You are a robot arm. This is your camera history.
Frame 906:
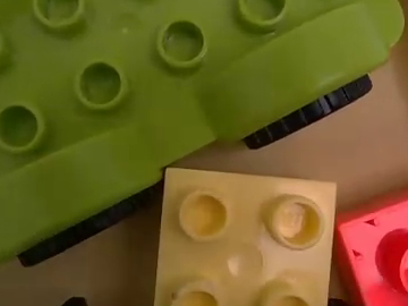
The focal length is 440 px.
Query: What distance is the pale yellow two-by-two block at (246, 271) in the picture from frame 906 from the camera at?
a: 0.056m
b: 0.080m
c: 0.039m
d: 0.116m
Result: b
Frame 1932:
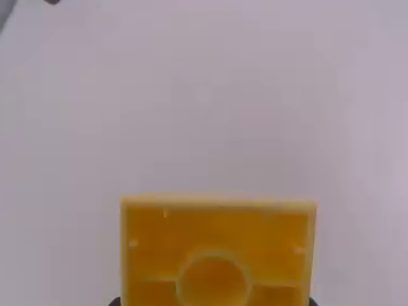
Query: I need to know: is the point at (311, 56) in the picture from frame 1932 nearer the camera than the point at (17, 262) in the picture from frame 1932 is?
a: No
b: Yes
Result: b
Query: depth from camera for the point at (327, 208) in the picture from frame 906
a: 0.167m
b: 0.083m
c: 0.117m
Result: b
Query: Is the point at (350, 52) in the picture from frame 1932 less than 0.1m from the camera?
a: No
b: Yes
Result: a
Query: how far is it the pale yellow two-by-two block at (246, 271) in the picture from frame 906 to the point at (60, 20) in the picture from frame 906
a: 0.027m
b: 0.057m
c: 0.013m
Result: b
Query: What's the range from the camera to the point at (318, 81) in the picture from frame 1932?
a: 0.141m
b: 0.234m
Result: b
